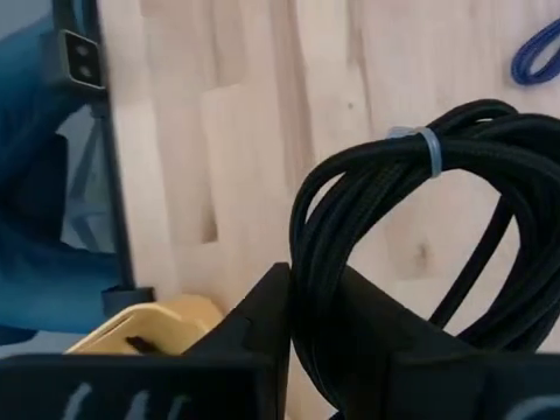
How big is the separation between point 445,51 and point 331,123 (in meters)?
0.094

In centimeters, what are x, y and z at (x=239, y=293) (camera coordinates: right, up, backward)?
(-3.6, -7.3, -33.0)

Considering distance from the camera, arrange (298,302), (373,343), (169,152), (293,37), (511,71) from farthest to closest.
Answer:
(169,152), (293,37), (511,71), (298,302), (373,343)

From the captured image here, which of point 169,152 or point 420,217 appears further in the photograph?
point 169,152

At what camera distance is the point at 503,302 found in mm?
95

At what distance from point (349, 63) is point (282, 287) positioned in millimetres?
251

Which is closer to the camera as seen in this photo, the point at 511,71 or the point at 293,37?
the point at 511,71

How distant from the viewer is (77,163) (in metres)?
1.223

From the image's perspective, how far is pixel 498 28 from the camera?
26.9cm

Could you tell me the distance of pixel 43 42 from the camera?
12.06 inches

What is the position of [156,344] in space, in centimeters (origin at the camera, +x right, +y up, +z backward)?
(-11.5, -12.6, -34.7)

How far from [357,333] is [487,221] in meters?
0.247

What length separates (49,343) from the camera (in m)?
1.238

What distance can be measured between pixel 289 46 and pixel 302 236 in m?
0.256

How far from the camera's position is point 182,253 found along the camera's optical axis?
0.342 m

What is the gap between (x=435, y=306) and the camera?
0.289 m

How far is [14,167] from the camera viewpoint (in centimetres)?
70.2

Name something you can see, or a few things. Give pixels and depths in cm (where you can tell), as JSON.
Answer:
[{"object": "black coil", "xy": [314, 266], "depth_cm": 9.0}, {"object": "coiled black USB-C cable", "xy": [450, 222]}, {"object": "pale tie", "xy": [435, 155]}]
